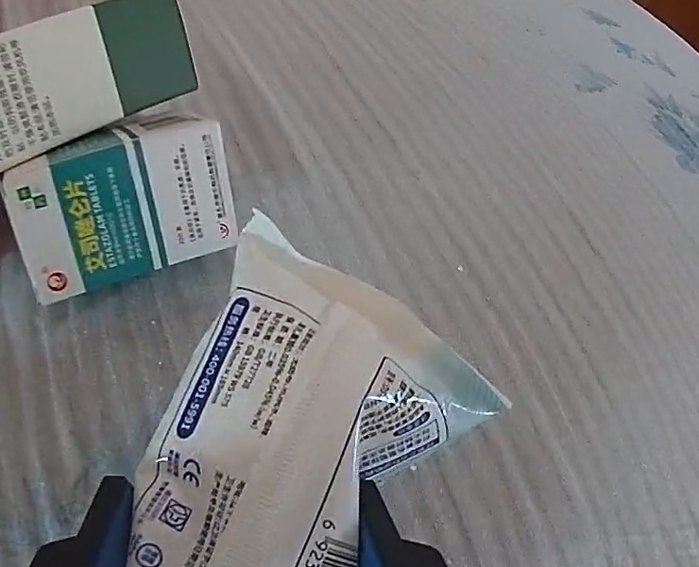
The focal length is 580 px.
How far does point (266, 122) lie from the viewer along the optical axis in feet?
0.712

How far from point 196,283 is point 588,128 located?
0.694ft

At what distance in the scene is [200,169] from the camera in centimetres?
14.5

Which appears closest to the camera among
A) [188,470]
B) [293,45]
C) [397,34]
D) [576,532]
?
[188,470]

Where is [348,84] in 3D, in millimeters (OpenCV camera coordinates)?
(2, -86, 243)

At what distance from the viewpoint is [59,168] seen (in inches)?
4.95

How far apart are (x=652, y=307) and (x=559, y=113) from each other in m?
0.111

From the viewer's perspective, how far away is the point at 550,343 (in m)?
0.185

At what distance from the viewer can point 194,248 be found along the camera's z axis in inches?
5.99

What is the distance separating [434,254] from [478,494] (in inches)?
3.19

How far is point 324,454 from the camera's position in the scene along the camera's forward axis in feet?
0.360

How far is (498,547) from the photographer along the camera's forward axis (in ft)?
0.465

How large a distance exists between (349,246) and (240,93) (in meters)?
0.086

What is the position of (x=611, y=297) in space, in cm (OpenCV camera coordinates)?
(10.0, 0.3, 20.4)

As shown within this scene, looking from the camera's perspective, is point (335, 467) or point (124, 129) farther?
point (124, 129)

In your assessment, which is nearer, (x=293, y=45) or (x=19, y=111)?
(x=19, y=111)

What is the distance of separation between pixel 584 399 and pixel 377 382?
0.305 ft

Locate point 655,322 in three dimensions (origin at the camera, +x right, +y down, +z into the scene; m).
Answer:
(0.120, 0.012, 0.204)

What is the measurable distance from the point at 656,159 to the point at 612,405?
0.161 metres

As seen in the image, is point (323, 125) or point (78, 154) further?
point (323, 125)

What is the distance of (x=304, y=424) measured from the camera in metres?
0.111

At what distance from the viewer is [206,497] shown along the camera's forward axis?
10.3 centimetres

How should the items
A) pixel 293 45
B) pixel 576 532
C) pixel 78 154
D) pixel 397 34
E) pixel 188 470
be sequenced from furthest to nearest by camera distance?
1. pixel 397 34
2. pixel 293 45
3. pixel 576 532
4. pixel 78 154
5. pixel 188 470
